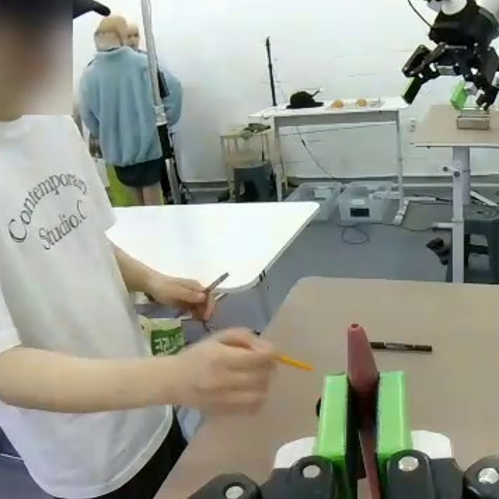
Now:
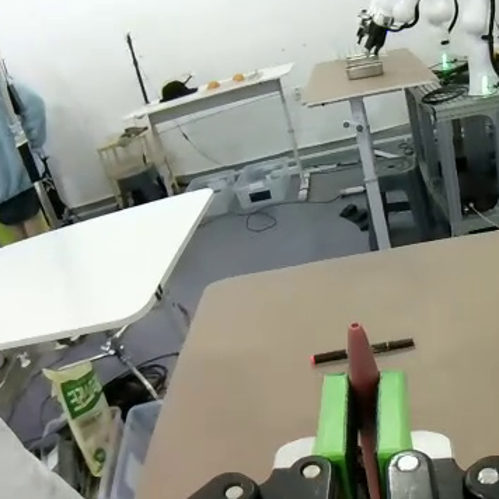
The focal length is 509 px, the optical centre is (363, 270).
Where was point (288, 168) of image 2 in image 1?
[389, 192]
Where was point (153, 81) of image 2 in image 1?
[284, 87]
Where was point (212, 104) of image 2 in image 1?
[333, 120]
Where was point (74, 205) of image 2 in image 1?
[187, 180]
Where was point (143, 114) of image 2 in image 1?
[269, 115]
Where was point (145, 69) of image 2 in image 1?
[278, 73]
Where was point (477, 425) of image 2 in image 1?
[453, 409]
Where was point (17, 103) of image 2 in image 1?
[163, 86]
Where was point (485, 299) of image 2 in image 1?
[493, 332]
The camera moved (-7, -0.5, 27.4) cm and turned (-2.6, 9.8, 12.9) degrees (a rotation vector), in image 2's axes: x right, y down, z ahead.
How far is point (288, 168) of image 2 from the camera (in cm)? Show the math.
Same point in image 1: (389, 192)
Lens distortion: small
Without the rotation = (389, 192) rotated by (2.6, -9.8, -12.9) degrees = (281, 173)
Disparity in x = 281 - 288 = -7 px, too small to triangulate
Estimated depth: about 372.6 cm
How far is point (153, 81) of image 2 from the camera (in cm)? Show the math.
Same point in image 1: (284, 87)
Lens distortion: too large to triangulate
Estimated depth: about 375.5 cm
